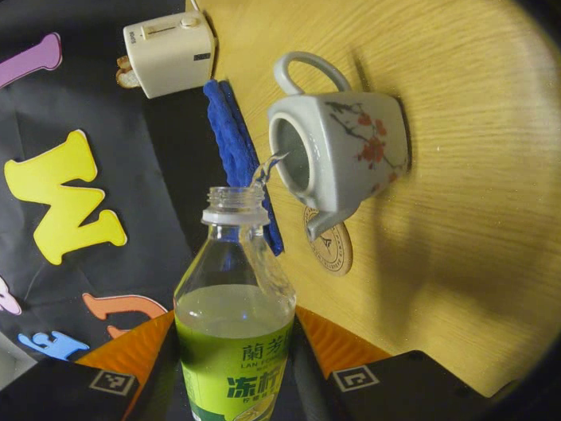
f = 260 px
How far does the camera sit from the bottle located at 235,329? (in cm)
8.9 centimeters from the camera.
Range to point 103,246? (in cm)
Maybe 51.4 centimeters.
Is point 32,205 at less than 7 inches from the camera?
No
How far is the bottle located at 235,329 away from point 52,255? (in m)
Approximately 0.703 meters.
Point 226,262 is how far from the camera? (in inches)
It's 4.0 inches away.
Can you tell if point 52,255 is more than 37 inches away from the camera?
No
